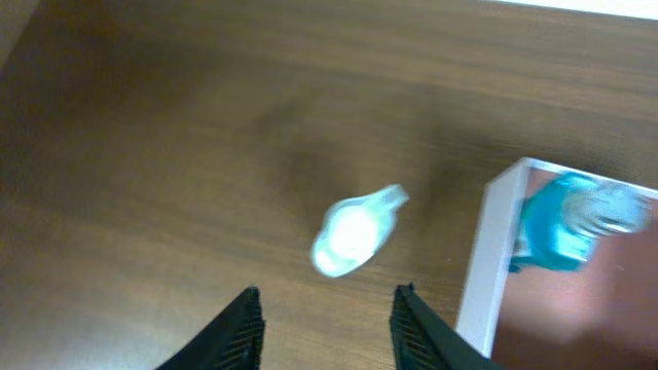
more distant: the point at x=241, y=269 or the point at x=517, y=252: The point at x=241, y=269
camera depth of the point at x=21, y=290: 15.8 in
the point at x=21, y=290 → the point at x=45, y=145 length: 7.5 in
